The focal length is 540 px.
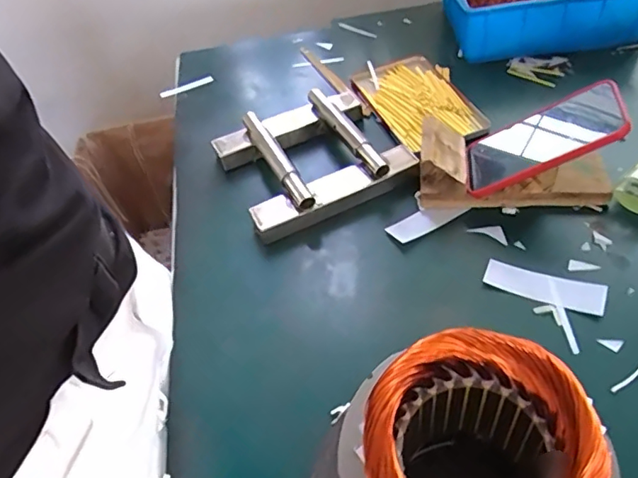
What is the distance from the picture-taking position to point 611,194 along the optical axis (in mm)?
538

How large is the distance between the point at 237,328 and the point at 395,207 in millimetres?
216

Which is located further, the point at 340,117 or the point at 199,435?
the point at 340,117

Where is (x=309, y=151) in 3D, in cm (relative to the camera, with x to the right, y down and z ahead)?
(-1.1, -11.3, 68.9)

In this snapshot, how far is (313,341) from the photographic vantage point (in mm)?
500

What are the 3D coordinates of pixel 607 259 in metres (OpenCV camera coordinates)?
(0.287, 0.021, 0.514)

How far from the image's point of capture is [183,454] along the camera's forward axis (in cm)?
46.1

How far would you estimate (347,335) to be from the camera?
50.1cm

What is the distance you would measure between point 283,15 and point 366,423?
3.260ft

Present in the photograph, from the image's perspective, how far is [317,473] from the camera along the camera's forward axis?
0.410 m

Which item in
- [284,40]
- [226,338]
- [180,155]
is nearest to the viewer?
[226,338]

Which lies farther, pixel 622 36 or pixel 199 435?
pixel 622 36

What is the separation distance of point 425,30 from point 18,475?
0.762 meters

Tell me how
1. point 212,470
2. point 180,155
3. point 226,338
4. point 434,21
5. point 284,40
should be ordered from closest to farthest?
1. point 212,470
2. point 226,338
3. point 180,155
4. point 434,21
5. point 284,40

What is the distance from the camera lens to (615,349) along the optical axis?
45.0cm

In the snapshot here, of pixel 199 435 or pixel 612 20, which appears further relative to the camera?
pixel 612 20

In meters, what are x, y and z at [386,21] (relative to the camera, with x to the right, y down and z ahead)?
(0.109, -0.353, 0.856)

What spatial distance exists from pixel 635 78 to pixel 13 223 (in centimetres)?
75.1

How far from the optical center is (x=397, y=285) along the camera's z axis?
53.3cm

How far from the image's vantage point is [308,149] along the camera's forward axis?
690mm

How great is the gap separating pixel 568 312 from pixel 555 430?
0.207 metres

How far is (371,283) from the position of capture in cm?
53.8

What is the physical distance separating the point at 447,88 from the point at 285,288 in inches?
14.10
